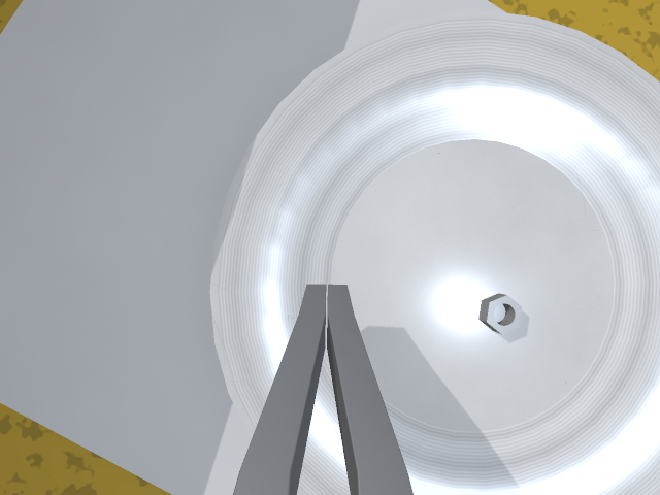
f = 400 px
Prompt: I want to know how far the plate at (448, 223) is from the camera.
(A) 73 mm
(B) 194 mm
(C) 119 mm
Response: (B)

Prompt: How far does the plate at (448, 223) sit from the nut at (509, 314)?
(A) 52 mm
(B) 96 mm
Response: (A)

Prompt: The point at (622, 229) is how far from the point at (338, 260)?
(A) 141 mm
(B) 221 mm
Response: (A)

